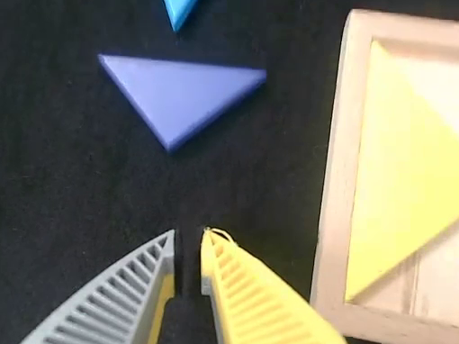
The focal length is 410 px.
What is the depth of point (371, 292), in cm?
14.2
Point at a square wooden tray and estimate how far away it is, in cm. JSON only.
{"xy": [431, 303], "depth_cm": 14.1}
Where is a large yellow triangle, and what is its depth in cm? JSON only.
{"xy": [421, 178], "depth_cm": 14.6}
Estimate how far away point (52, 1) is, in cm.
17.5
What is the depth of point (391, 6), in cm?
16.4
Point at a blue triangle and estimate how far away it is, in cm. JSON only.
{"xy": [177, 95], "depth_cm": 15.3}
